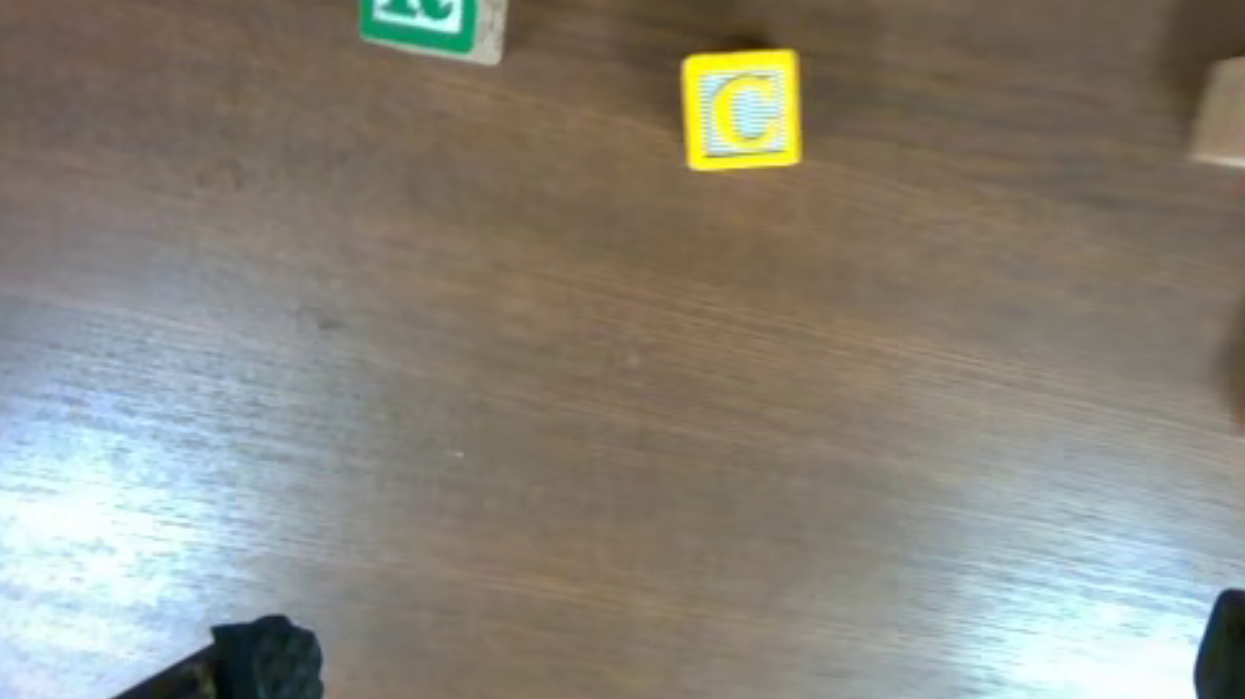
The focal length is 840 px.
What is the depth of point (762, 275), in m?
0.267
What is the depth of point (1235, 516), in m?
0.293
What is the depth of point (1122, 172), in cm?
26.1
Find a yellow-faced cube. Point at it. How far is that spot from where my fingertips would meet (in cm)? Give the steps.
Where the fingertips would meet: pixel (725, 658), depth ≈ 9.5 cm
Yellow-faced cube: pixel (741, 86), depth ≈ 22.2 cm
Forward = object depth − fingertip depth = 22.2 − 9.5 = 12.7 cm
Right of the fingertips ≈ 0.3 cm
Down from the fingertips ≈ -10.6 cm
Distance = √(forward² + right² + down²) = √(12.7² + 0.3² + (-10.6)²) = 16.5 cm
